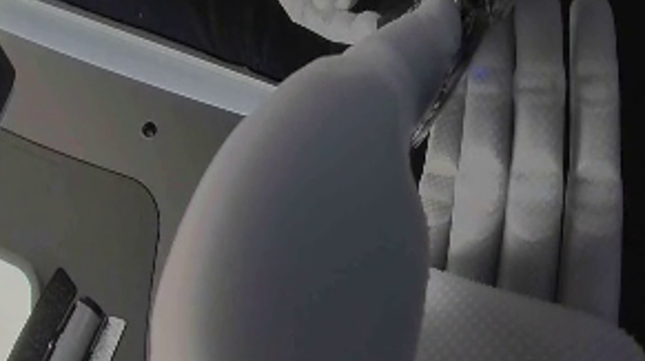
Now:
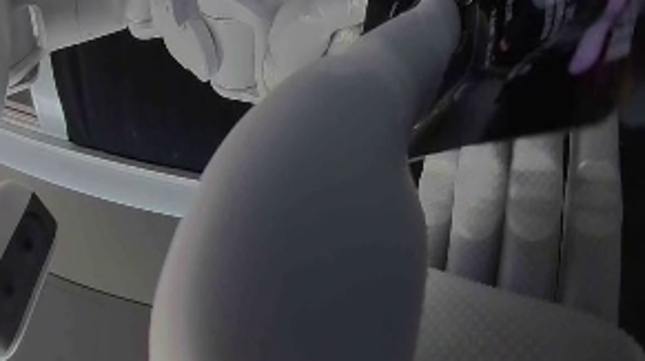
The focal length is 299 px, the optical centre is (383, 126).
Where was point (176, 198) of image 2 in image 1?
[137, 60]
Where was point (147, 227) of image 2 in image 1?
[104, 85]
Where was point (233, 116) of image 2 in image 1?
out of view
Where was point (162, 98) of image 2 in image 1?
out of view
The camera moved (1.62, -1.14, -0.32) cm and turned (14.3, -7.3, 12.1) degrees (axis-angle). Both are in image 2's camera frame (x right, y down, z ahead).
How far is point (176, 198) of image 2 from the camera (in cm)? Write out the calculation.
Match in image 1: (137, 60)
Lens distortion: too large to triangulate
Estimated depth ≈ 140.0 cm
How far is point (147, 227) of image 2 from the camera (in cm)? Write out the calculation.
Match in image 1: (104, 85)
Lens distortion: too large to triangulate
Estimated depth ≈ 124.2 cm
